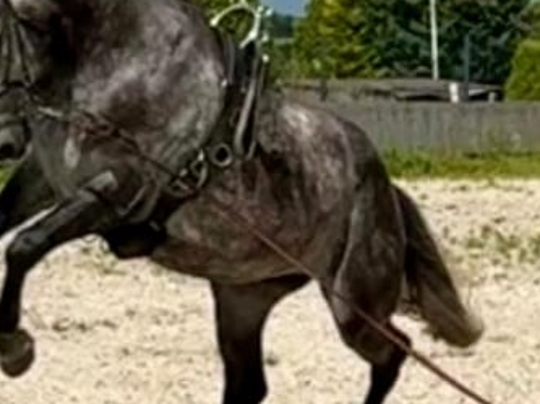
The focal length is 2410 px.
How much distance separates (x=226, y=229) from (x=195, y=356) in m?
4.03

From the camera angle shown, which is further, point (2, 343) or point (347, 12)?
point (347, 12)

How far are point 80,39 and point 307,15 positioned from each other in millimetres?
51622

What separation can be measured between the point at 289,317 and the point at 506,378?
2.31 metres

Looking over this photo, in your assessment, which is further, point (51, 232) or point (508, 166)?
point (508, 166)

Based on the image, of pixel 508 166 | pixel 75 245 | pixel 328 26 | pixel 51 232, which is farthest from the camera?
pixel 328 26

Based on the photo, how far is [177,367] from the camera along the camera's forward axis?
10.9 m

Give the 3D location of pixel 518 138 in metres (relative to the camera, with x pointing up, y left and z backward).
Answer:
(0.78, -3.08, -30.11)

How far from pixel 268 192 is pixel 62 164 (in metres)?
0.75

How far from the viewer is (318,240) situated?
7.66 meters

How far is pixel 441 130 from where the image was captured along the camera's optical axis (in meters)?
29.3

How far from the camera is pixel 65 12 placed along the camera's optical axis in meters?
7.01

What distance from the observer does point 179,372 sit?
10740 mm

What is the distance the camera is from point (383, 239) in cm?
786

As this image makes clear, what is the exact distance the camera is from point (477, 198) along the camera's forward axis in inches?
790

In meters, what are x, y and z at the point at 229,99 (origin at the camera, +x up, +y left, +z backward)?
(0.31, 0.12, -7.29)

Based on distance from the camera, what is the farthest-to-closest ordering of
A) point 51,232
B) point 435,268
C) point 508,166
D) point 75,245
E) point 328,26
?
1. point 328,26
2. point 508,166
3. point 75,245
4. point 435,268
5. point 51,232

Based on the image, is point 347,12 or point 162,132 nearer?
point 162,132

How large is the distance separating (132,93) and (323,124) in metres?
0.88

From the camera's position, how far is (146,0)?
7168 millimetres

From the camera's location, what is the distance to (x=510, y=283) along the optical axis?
551 inches

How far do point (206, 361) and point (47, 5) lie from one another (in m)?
4.39

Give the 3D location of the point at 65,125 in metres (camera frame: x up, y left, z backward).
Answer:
(0.22, 0.60, -7.02)
